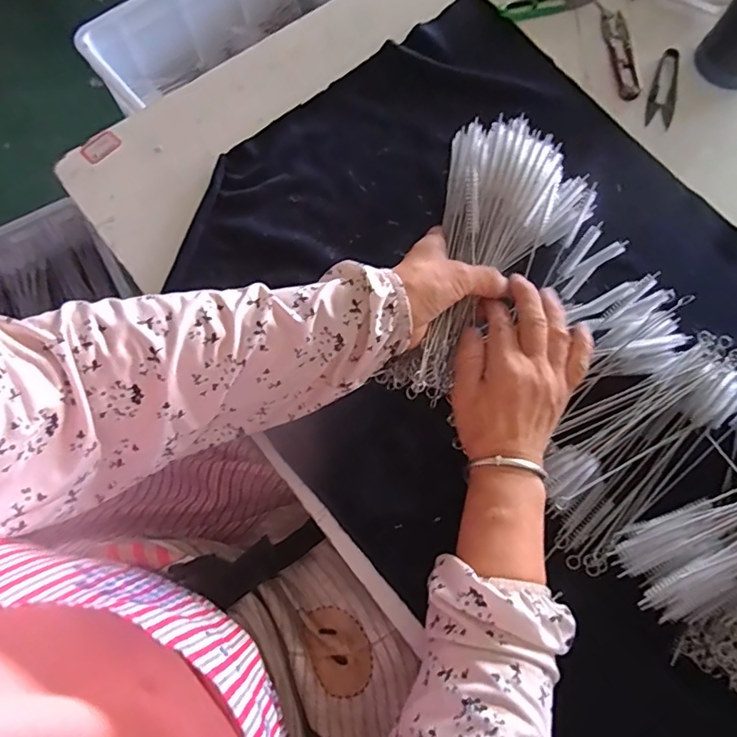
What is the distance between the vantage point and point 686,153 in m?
0.529

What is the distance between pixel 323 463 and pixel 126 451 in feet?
0.582

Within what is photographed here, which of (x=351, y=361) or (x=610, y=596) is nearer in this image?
(x=351, y=361)

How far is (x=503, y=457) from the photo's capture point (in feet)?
1.231

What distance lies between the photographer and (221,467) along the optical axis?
479 mm

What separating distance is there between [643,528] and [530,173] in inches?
11.07

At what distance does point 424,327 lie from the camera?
0.389m

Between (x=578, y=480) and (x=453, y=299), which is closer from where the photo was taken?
(x=453, y=299)

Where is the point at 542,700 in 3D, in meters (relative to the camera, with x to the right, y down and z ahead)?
(0.098, 0.188, 0.302)

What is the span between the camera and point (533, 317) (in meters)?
0.387

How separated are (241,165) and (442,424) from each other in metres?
0.315

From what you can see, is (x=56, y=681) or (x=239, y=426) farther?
(x=239, y=426)

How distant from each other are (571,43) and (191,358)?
529 mm

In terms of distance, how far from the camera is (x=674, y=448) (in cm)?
43.3

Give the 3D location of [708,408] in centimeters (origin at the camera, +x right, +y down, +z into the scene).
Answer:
(27.5, 3.3, 43.3)

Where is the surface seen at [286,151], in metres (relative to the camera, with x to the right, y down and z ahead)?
(-0.081, -0.213, 0.523)

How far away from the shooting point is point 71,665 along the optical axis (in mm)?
227

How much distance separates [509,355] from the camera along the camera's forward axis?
375mm

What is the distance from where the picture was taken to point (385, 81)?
54.8 cm

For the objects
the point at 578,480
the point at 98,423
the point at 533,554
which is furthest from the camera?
the point at 578,480

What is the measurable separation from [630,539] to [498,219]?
10.37 inches

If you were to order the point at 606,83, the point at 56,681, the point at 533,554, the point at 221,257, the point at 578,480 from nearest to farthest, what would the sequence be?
the point at 56,681, the point at 533,554, the point at 578,480, the point at 221,257, the point at 606,83

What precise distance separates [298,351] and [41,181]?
140.1cm
